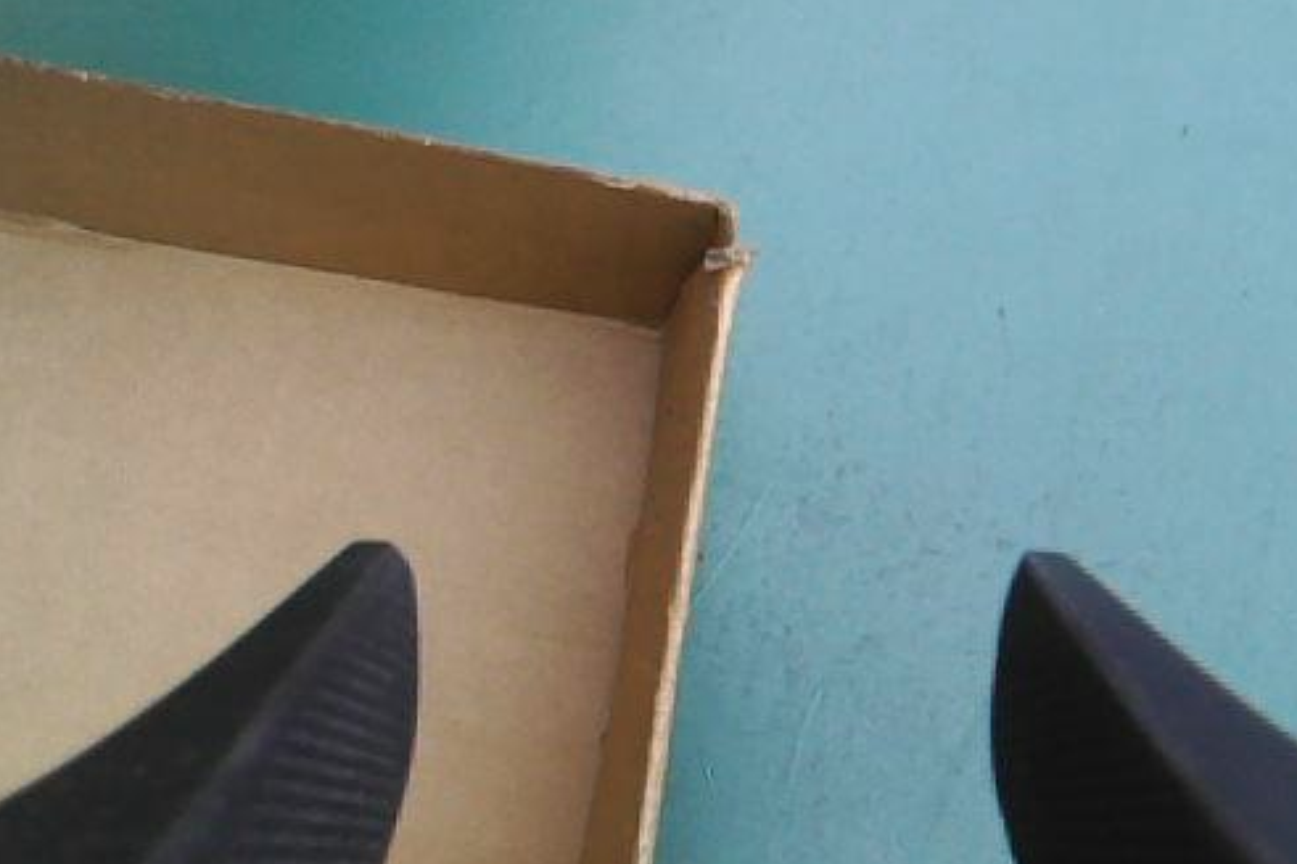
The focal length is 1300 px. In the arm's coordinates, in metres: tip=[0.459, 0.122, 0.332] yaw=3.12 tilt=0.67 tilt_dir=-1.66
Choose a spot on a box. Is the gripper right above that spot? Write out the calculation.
Box: pixel (173, 336)
Going straight down, the gripper lands at: (648, 681)
Error right in the image ≈ -0.136 m
Error up in the image ≈ 0.092 m
Image right, in the arm's axes = (cos(yaw), sin(yaw)) = (cos(3.12), sin(3.12)) = (-1.000, 0.022)
Image up, in the arm's axes = (-sin(yaw), cos(yaw)) = (-0.022, -1.000)
Move = error right × image right + error up × image up = -0.136 × (-1.000, 0.022) + 0.092 × (-0.022, -1.000) = (0.134, -0.095) m
Goal = tip + move = (0.459, 0.122) + (0.134, -0.095) = (0.593, 0.027) m
Distance to move = √(0.134² + (-0.095)²) = 0.164 m
Lined up (within 0.02 m)? 0.164 ≥ 0.02, so no
